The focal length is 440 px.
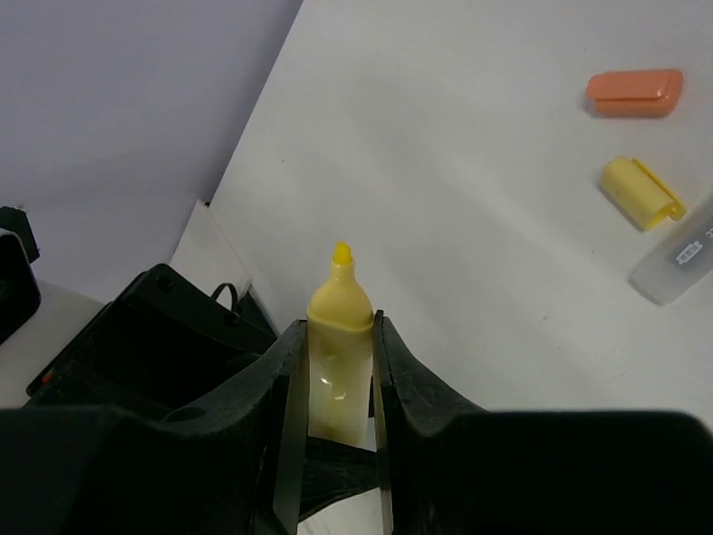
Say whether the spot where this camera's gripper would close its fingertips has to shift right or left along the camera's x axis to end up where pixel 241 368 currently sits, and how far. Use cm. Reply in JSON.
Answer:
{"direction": "left", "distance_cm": 4.5}

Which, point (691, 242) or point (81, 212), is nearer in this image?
point (691, 242)

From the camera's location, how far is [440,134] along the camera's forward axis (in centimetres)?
34.4

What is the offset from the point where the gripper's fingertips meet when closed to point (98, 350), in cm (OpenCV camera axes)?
(-9.5, 1.2, 2.0)

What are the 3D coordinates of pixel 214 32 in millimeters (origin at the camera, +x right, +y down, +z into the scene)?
(-159, -261, 479)

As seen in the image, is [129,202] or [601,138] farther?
[129,202]

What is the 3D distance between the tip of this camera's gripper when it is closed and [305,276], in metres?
0.29

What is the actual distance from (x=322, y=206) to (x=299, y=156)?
0.239ft

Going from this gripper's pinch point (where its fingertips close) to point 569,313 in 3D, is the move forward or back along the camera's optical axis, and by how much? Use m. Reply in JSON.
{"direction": "forward", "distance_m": 0.117}

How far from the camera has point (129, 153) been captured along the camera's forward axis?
51.1 cm

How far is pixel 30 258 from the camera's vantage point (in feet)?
0.54

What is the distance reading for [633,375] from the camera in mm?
240

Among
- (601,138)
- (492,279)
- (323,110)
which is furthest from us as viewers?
(323,110)

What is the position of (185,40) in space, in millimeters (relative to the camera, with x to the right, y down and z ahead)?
(-186, -247, 469)

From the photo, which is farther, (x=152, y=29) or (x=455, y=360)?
(x=152, y=29)

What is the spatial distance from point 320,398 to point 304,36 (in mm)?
444

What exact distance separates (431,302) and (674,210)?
0.534ft

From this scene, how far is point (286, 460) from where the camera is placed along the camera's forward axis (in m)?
0.09

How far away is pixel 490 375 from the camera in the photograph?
29.6cm

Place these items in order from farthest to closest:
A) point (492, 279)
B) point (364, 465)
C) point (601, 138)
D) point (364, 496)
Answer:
point (364, 496) → point (492, 279) → point (601, 138) → point (364, 465)

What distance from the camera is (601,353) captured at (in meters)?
0.25

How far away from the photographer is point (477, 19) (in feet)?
1.09

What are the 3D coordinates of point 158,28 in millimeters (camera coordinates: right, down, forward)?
(-206, -249, 448)

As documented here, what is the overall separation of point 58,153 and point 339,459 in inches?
19.30

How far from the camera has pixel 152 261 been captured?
62.3cm

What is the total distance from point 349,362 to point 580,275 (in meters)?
0.18

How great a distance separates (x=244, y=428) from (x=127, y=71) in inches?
20.13
